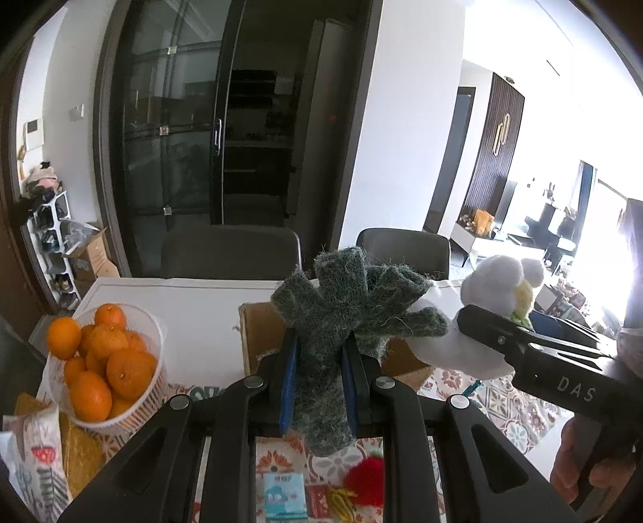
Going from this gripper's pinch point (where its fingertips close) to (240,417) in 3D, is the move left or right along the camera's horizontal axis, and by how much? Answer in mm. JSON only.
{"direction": "left", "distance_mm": 22}

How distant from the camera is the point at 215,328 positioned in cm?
46.1

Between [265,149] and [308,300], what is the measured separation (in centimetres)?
317.8

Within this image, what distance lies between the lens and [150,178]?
3.792 feet

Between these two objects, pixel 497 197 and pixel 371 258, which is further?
pixel 497 197

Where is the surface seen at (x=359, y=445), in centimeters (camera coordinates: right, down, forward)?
(6.2, 26.2, 30.8)

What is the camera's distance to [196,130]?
1074mm

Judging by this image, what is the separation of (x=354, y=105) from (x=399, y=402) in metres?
1.401

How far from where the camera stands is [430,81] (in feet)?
3.296

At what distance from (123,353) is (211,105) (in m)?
1.305

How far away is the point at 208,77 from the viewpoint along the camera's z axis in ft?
2.977

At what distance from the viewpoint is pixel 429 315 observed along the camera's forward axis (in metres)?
0.105

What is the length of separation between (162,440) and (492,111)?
10.454ft

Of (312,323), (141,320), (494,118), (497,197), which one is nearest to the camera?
(312,323)

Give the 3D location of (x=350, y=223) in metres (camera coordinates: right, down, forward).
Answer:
(0.193, -0.305, 1.489)

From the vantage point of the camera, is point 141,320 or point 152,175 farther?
point 152,175

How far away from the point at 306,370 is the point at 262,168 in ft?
10.517

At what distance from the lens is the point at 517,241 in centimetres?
245.3

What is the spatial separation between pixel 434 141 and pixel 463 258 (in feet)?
5.493

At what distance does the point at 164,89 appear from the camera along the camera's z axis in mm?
871

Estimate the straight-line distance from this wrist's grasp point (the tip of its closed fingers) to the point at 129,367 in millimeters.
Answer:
282

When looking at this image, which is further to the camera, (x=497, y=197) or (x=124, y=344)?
(x=497, y=197)

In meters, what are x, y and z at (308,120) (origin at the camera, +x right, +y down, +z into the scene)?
(-0.062, -0.922, 1.290)

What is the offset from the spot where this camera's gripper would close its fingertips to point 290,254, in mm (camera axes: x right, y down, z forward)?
(-71, -84, 484)

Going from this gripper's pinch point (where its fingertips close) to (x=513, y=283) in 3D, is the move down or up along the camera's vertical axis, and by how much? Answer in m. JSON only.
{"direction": "up", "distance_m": 0.029}

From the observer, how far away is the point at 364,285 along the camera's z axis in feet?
0.354

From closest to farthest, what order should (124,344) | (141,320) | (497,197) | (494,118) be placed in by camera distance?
1. (124,344)
2. (141,320)
3. (494,118)
4. (497,197)
